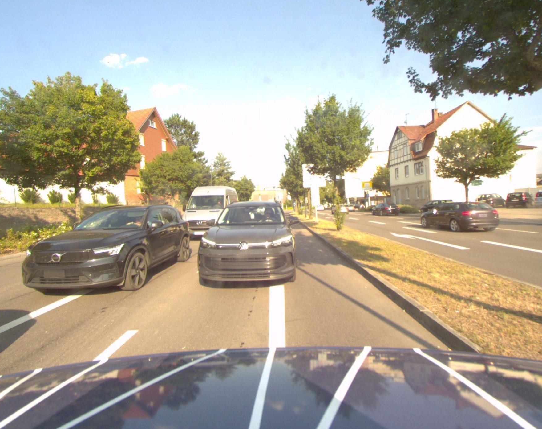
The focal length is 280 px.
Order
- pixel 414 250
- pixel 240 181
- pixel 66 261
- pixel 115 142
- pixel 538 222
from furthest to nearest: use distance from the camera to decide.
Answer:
pixel 240 181, pixel 538 222, pixel 115 142, pixel 414 250, pixel 66 261

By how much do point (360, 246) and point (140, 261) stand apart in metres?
6.85

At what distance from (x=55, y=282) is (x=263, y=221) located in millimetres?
4788

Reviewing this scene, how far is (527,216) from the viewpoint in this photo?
1997 centimetres

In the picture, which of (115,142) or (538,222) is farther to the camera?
(538,222)

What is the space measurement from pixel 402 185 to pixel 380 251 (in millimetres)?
35007

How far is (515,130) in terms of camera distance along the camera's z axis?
18876mm

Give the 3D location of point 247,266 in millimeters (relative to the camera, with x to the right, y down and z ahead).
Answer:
(-384, 842, 4658)

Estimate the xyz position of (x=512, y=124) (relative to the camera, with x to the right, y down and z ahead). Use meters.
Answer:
(16.64, -6.22, 18.98)

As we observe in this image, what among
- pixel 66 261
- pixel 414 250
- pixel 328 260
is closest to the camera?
pixel 66 261

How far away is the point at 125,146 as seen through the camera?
1638 centimetres

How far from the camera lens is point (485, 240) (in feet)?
35.1

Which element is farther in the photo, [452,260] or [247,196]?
[247,196]

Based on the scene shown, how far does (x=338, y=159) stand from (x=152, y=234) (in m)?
8.29

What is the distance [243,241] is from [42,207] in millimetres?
24250

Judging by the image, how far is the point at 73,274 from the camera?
4618 mm

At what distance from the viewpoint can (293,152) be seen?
24118mm

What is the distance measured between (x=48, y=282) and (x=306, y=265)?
5.44m

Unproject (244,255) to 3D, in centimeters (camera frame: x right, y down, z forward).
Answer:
(-43, 67, 466)

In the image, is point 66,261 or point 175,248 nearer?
point 66,261

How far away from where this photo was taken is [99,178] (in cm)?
1687

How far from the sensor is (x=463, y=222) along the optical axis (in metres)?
12.3

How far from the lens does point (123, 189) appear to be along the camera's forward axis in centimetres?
3190
